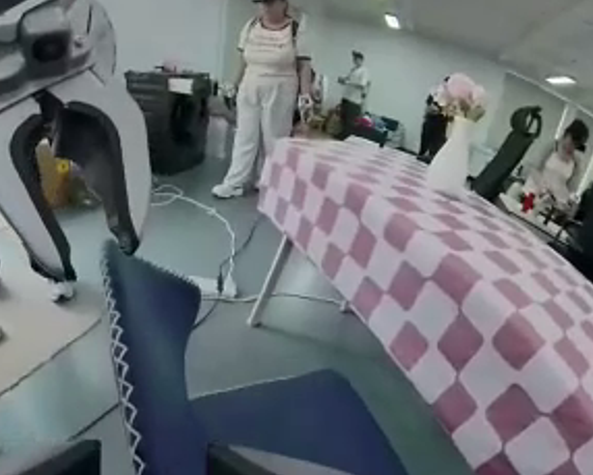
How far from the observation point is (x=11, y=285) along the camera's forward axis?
3.252ft

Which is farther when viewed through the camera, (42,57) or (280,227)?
(280,227)

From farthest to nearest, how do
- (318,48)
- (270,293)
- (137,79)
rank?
(318,48) > (137,79) > (270,293)

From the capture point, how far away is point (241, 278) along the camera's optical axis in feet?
5.14

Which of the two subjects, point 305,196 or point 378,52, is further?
point 378,52

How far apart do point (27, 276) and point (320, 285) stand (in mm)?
1500

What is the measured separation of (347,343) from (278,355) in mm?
357

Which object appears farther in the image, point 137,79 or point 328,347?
point 137,79

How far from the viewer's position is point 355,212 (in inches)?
29.50

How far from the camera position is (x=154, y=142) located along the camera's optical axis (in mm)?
2403

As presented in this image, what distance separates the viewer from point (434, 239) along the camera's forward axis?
1.997 feet

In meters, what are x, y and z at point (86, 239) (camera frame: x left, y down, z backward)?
(1.144, -0.027, -1.481)

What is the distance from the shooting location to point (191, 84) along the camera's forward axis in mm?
2275

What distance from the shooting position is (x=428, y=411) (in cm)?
125.0

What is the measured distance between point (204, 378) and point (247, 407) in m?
0.54

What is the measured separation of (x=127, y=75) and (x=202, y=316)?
7.177 ft

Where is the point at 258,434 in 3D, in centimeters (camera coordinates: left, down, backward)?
(4.2, 33.1, -47.9)

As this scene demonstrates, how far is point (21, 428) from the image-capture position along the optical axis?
55.3 cm

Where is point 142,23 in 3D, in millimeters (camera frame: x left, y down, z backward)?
(1220, -2099, -2521)

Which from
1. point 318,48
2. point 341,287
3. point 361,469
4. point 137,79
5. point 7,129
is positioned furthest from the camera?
point 318,48

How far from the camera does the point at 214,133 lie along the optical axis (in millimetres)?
3148

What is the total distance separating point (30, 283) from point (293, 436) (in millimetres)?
1321

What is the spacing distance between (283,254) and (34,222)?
1052mm
